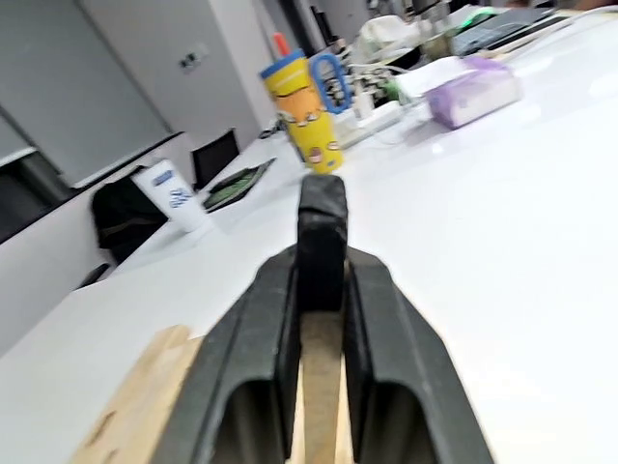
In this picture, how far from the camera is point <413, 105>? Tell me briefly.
635 mm, roughly.
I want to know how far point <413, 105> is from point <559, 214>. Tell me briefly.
About 494 mm apart.
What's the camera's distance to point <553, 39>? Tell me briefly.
About 548 mm from the camera.
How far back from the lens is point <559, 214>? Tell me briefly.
Estimated at 227 mm.
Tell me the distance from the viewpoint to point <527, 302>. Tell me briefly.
Point <527, 302> sits about 185 mm away.
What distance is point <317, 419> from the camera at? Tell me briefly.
Maybe 97 mm.
